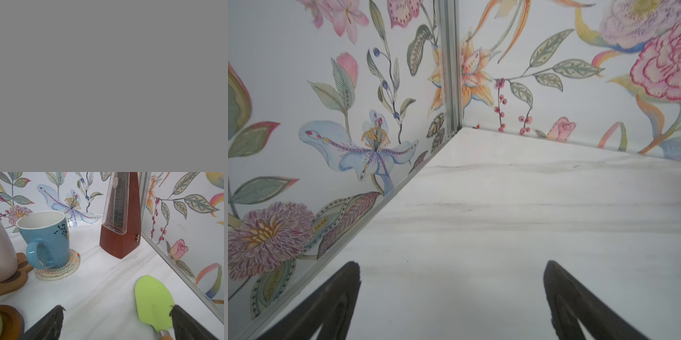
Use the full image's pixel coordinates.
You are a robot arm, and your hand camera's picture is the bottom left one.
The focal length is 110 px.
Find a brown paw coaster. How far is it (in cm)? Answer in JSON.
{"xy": [9, 281], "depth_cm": 22.4}
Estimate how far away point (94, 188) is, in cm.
44.0
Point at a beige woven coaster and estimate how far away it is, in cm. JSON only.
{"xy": [58, 271], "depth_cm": 24.9}
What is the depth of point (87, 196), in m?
0.448
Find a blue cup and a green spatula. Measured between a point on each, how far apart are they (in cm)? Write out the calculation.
Blue cup: at (46, 241), depth ~ 19.7 cm
Green spatula: at (153, 301), depth ~ 20.4 cm
Offset across the image ~ 22.0 cm
Depth offset = 20.4 - 19.7 = 0.7 cm
Distance = sqrt(offset across the image**2 + depth offset**2) = sqrt(22.0**2 + 0.7**2) = 22.0 cm
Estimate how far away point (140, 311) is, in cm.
18.1
